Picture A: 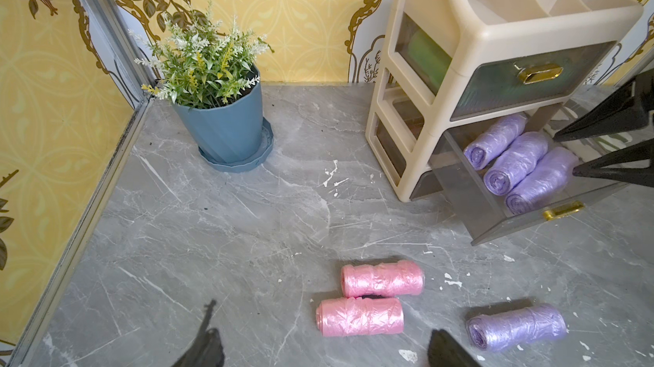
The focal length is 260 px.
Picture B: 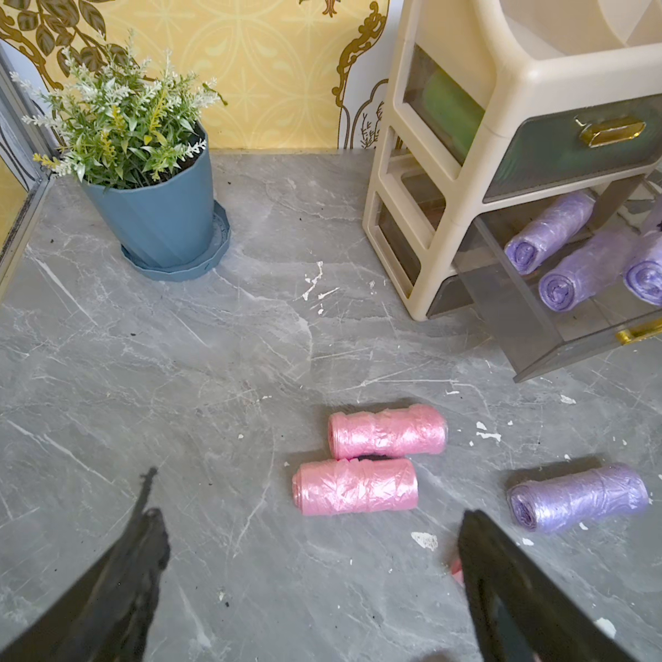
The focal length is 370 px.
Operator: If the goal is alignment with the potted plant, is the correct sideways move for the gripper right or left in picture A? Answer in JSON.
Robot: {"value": "left"}
